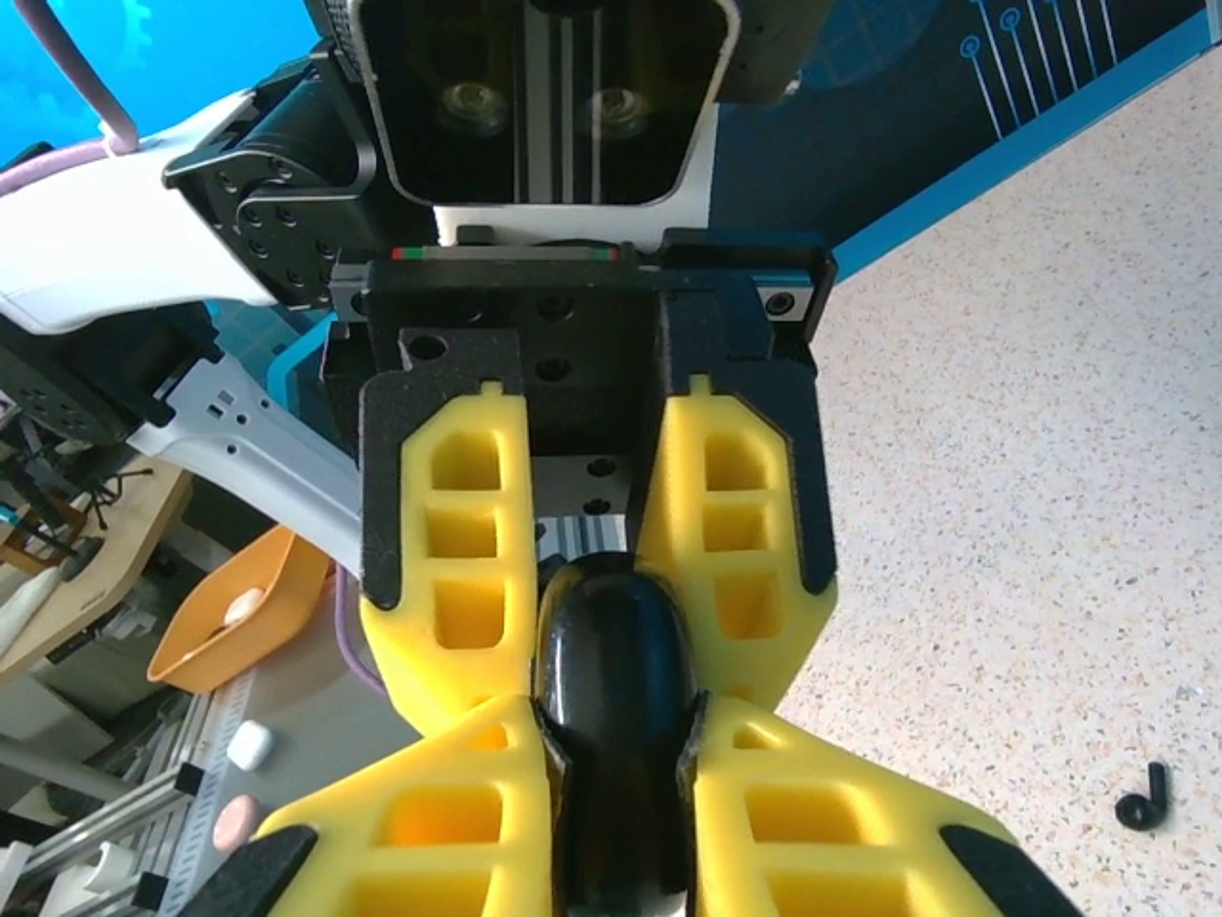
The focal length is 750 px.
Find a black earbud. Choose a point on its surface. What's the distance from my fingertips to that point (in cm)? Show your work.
Where the fingertips would meet: at (624, 744), depth: about 9.3 cm
Black earbud: at (1138, 812), depth: about 32.2 cm
Ahead = object depth - fingertip depth = 32.2 - 9.3 = 22.9 cm
Right of the fingertips: about 22.7 cm
Down from the fingertips: about 11.6 cm
Total distance = sqrt(ahead^2 + right^2 + down^2) = sqrt(22.9^2 + 22.7^2 + 11.6^2) = 34.3 cm
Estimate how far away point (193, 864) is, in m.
0.72
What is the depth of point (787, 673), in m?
0.11
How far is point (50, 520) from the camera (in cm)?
184.0
